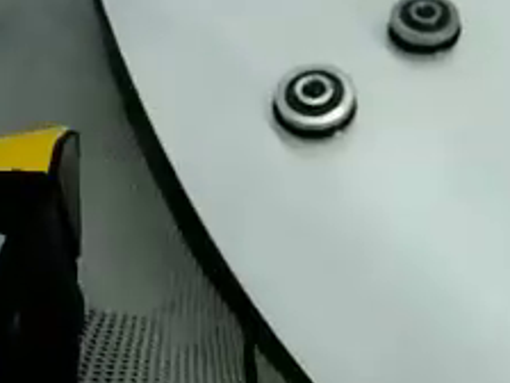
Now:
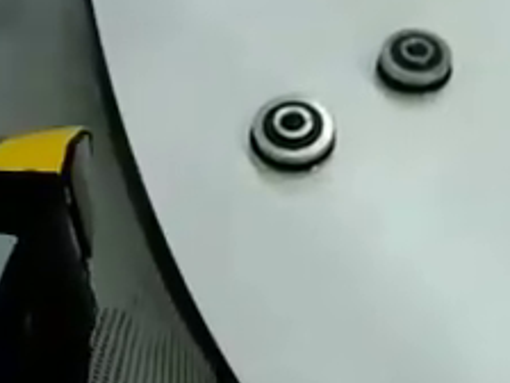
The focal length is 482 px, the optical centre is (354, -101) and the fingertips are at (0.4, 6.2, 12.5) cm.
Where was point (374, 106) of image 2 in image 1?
[389, 69]
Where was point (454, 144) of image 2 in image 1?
[468, 104]
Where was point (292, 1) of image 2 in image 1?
out of view
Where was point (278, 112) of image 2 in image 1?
[299, 82]
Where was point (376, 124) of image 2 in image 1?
[392, 87]
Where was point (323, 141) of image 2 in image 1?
[344, 107]
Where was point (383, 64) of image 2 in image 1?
[394, 28]
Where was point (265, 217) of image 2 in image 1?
[292, 184]
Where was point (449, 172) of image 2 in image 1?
[468, 128]
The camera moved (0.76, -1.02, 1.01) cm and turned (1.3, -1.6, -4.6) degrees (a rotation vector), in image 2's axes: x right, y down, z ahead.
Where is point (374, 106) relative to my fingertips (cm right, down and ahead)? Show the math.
In image 1: (389, 69)
Lens distortion: too large to triangulate
Depth by eye ≈ 25.4 cm
Right of the camera ≈ 1.1 cm
Down from the camera ≈ 11.6 cm
Offset = (right, down, depth) − fingertips = (1.1, 11.6, 25.4) − (0.4, 6.2, 12.5) = (0.7, 5.4, 12.9) cm
If I closed now, would that point be between the fingertips? no
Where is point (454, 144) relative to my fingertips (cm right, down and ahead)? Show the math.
In image 1: (468, 104)
Lens distortion: too large to triangulate
Depth by eye ≈ 23.1 cm
Right of the camera ≈ 5.3 cm
Down from the camera ≈ 13.2 cm
Offset = (right, down, depth) − fingertips = (5.3, 13.2, 23.1) − (0.4, 6.2, 12.5) = (4.9, 7.0, 10.6) cm
If I closed now, would that point be between the fingertips? no
